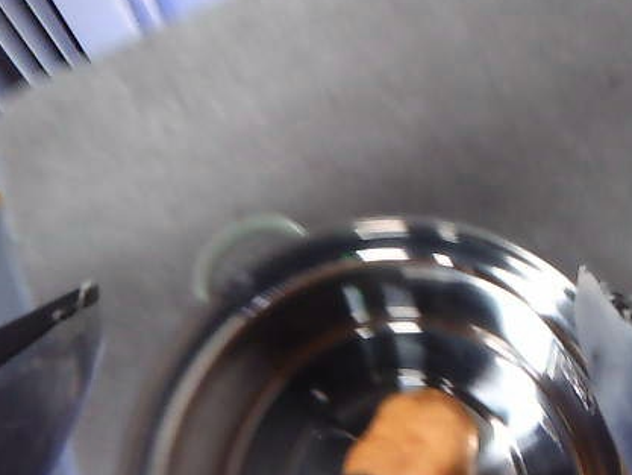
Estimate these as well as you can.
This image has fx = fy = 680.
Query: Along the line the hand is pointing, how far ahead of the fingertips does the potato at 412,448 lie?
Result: 14.4 cm forward.
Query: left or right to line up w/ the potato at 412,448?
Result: My answer: right.
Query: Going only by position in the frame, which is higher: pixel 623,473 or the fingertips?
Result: In the frame, the fingertips appear higher than pixel 623,473.
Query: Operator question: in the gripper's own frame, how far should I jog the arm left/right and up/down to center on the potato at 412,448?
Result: It's 3.3 cm right and 17.1 cm down in the gripper's frame.
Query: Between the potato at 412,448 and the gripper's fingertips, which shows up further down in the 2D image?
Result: In the 2D image, the potato at 412,448 appears further down.
